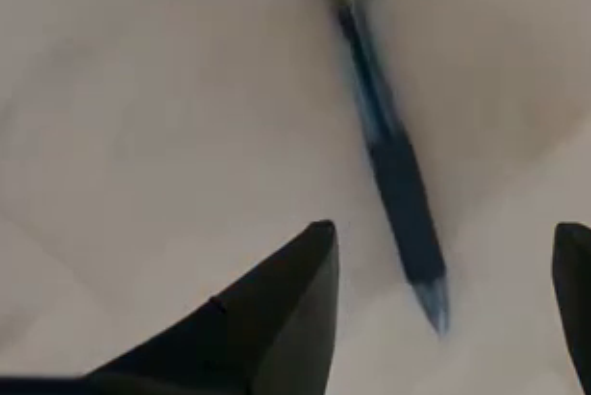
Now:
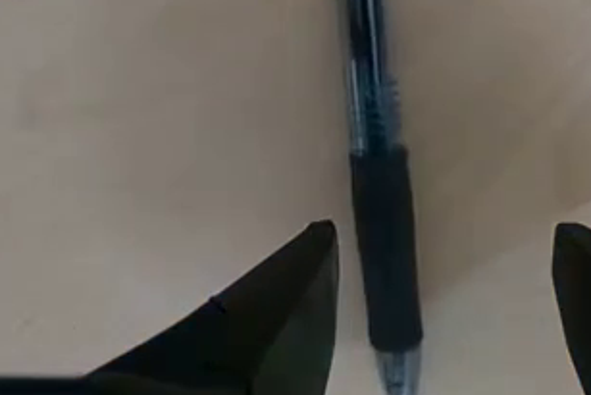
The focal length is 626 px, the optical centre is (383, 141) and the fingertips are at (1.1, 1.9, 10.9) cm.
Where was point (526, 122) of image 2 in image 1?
[498, 88]
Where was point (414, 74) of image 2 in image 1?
[405, 67]
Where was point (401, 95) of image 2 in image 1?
[395, 91]
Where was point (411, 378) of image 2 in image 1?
[442, 302]
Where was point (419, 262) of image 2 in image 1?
[433, 213]
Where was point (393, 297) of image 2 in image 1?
[418, 241]
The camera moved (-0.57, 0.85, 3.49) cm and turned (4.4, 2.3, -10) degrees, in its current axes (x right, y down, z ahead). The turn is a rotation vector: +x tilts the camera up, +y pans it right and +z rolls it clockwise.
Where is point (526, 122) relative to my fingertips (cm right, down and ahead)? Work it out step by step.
Same point in image 1: (498, 88)
Lens distortion: small
Without the rotation = (498, 88) rotated by (-4.4, -2.3, 10) degrees = (475, 155)
Shift in x = 475 - 526 = -51 px
Pixels from centre = 475 - 383 = 92 px
Depth = (focal length × move right - pixels from centre × move ahead) / shift = (626 × (-0.57) - 92 × 3.49) / (-51) = (-356.82 - 321.08) / (-51) = -677.9 / (-51) = 13.3 cm
Right of the camera = (x - centre x) × depth / focal length = (526 - 383) × 13.3 / 626 = 3.0 cm
Down from the camera = (y - centre y) × depth / focal length = (122 - 141) × 13.3 / 626 = -0.4 cm
From the fingertips = (right, down, depth) - fingertips = (3.0, -0.4, 13.3) - (1.1, 1.9, 10.9) = (1.9, -2.3, 2.4) cm
Between the fingers? no
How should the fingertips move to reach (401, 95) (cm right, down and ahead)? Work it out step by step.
Same point in image 1: (395, 91)
Lens distortion: small
Without the rotation = (395, 91) rotated by (-4.4, -2.3, 10) degrees = (374, 140)
Shift in y = 140 - 95 = 45 px
Pixels from centre = 140 - 141 = -1 px
Depth = (focal length × move down - pixels from centre × move ahead) / shift = (626 × 0.85 - (-1) × 3.49) / 45 = (532.1 - (-3.49)) / 45 = 535.59 / 45 = 11.9 cm
Right of the camera = (x - centre x) × depth / focal length = (401 - 383) × 11.9 / 626 = 0.3 cm
Down from the camera = (y - centre y) × depth / focal length = (95 - 141) × 11.9 / 626 = -0.9 cm
From the fingertips = (right, down, depth) - fingertips = (0.3, -0.9, 11.9) - (1.1, 1.9, 10.9) = (-0.8, -2.8, 1.0) cm
Between the fingers? no
